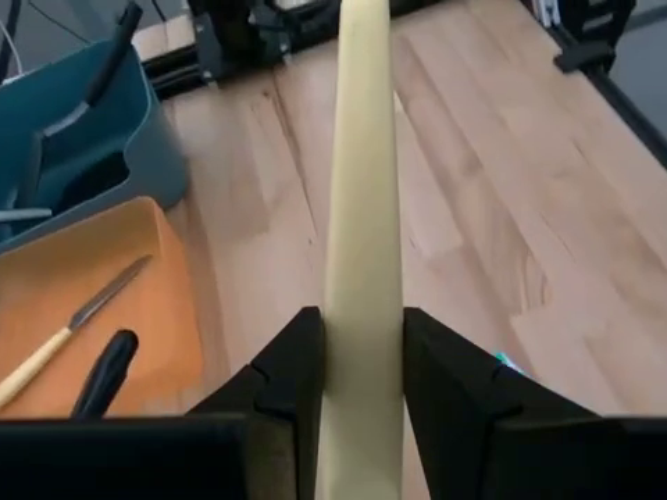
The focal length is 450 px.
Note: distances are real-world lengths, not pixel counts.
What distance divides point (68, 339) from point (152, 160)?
8.07 inches

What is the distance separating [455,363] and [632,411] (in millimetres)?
349

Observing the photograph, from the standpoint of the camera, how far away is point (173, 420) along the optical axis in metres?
0.036

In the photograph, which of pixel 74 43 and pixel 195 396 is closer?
pixel 195 396

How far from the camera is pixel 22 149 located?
21.18 inches

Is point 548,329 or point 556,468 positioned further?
point 548,329

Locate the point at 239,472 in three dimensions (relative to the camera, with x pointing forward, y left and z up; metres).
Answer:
(0.037, 0.008, -0.019)

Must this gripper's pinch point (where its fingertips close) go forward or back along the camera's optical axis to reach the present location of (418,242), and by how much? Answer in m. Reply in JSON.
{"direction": "forward", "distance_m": 0.330}

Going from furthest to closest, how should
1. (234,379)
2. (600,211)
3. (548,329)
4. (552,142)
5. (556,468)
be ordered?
(552,142), (600,211), (548,329), (234,379), (556,468)

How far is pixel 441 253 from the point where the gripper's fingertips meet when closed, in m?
0.334

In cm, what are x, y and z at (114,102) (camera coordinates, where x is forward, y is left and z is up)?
(52.9, 26.2, 17.7)

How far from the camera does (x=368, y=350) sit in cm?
10.7

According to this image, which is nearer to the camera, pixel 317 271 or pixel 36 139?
pixel 317 271

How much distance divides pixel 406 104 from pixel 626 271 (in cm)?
28.7

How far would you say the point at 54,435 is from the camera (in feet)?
0.113

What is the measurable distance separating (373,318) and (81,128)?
560mm

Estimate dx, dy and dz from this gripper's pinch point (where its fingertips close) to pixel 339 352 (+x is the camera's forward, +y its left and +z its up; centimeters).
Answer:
(-0.2, 0.6, -0.4)

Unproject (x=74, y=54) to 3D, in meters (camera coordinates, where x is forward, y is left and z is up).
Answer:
(0.496, 0.292, 0.220)

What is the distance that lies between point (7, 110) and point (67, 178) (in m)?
0.095

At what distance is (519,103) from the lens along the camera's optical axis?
0.500 m

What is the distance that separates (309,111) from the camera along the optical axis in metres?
0.554

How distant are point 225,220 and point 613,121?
1.376 ft

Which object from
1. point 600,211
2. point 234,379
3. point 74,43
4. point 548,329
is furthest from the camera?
point 74,43

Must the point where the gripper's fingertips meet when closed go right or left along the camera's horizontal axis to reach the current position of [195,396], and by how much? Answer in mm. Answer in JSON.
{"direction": "left", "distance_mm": 133}

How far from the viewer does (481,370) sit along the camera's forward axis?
72 mm

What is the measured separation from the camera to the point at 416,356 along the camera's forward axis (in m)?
0.087

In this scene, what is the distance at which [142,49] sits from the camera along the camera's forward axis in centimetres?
67.7
